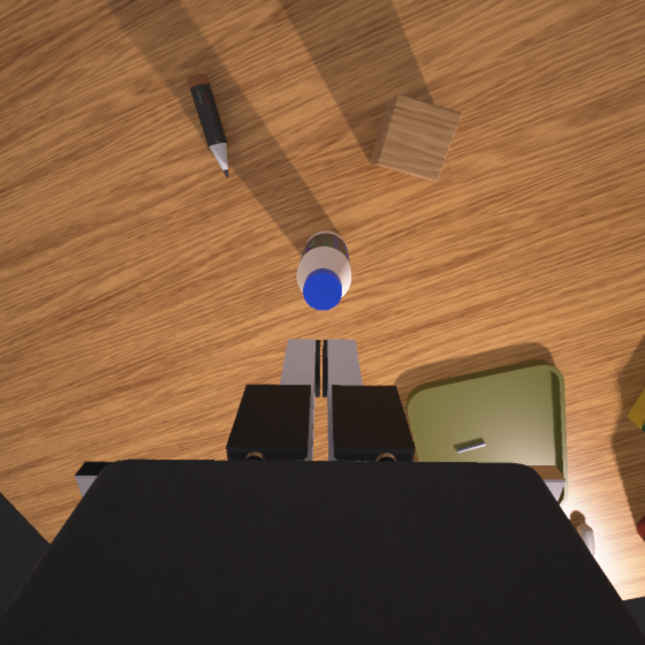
What's the camera's distance to the spot at [624, 353]? Measure in millimeters. Roughly is fine.
~444mm
What's the camera's distance to the bottle located at [324, 270]? Measure in millimeters. Roughly is fine.
~290mm
What's the camera's distance to the tray located at [493, 417]? Measure in millimeters. Roughly is fine.
~482mm
What's the camera's distance to the marker located at [210, 118]? Measure in millimeters. Roughly is fine.
~344mm
What's the camera's distance to the plug located at [586, 536]? Measure in millimeters. Roughly is fine.
~538mm
